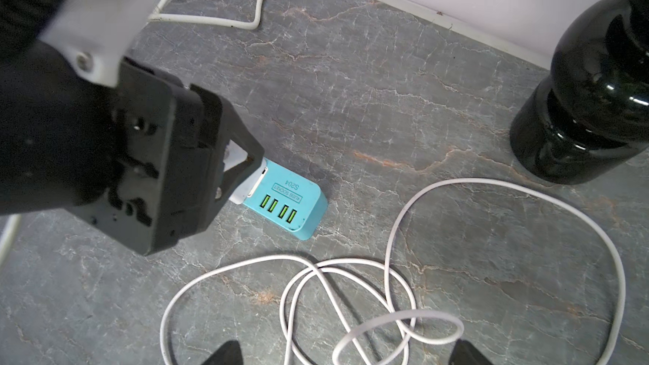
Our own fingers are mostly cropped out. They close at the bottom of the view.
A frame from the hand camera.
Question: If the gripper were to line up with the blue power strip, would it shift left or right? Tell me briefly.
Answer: The blue power strip lies to the gripper's left.

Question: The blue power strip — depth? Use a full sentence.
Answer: In this image, the depth of the blue power strip is roughly 0.228 meters.

